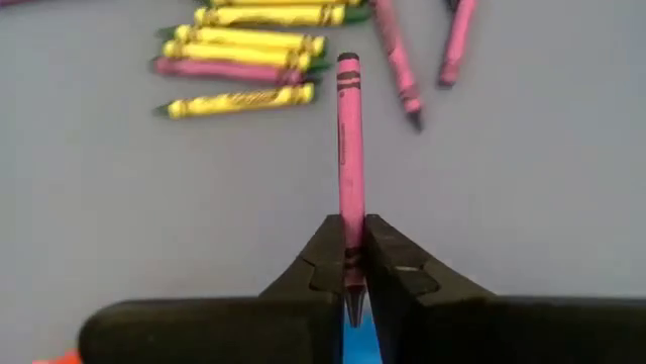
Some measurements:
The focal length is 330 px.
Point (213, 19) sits 172 millimetres from the camera.
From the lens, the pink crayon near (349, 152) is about 106 millimetres away.
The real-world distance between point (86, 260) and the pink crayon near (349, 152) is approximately 188 millimetres.
